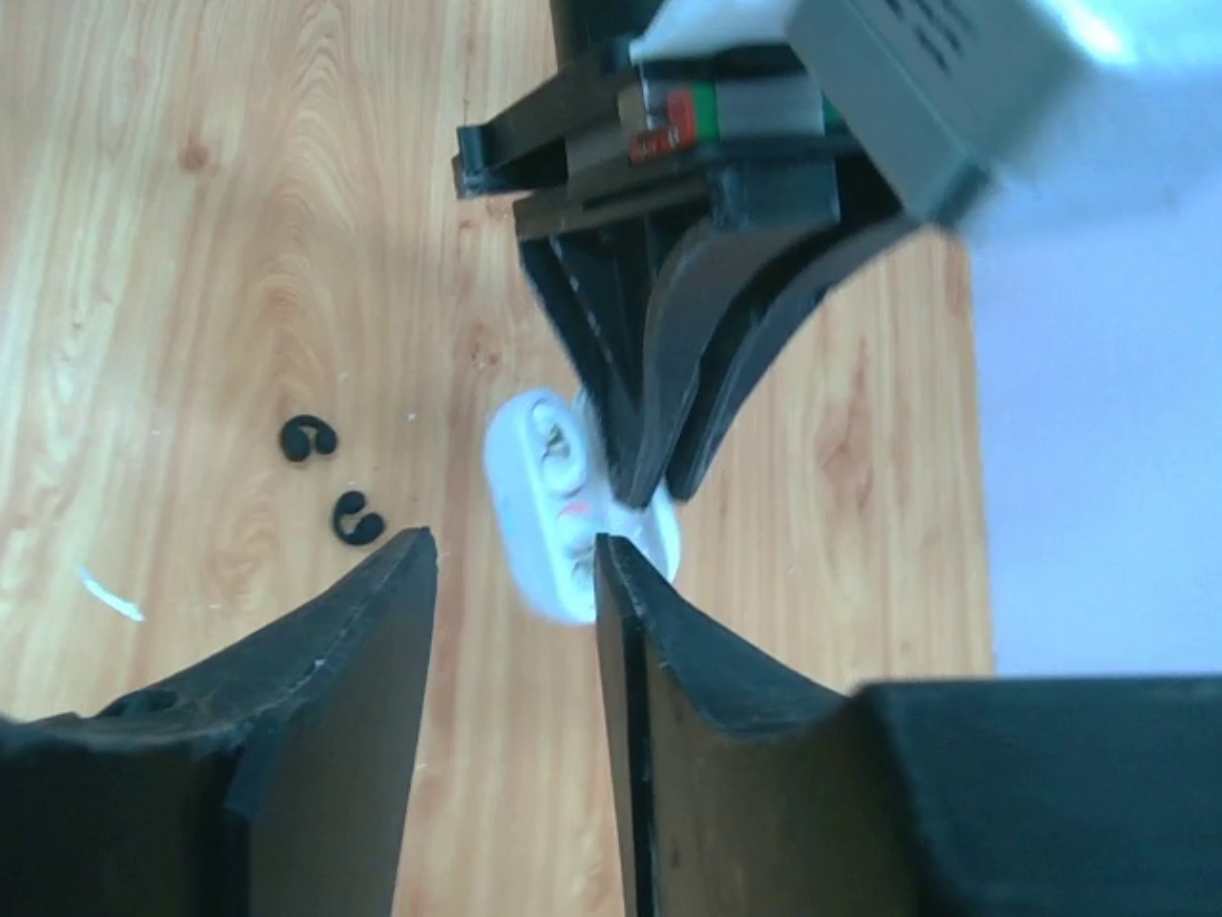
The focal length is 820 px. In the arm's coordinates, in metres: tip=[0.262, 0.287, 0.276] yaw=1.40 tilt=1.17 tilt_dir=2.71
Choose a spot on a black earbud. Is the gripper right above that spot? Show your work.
Black earbud: pixel (352, 501)
Going straight down, the gripper lands at: (246, 602)
Error right in the picture ~ 0.045 m
Error up in the picture ~ 0.049 m
Picture right, in the arm's axes = (cos(yaw), sin(yaw)) = (cos(1.40), sin(1.40)) = (0.170, 0.985)
Picture up, in the arm's axes = (-sin(yaw), cos(yaw)) = (-0.985, 0.170)
Move = error right * picture right + error up * picture up = 0.045 * (0.170, 0.985) + 0.049 * (-0.985, 0.170) = (-0.041, 0.053) m
Goal = tip + move = (0.262, 0.287) + (-0.041, 0.053) = (0.221, 0.340) m
Length of the move = sqrt((-0.041)**2 + 0.053**2) = 0.067 m
Lined up (within 0.02 m)? 0.067 >= 0.02, so no
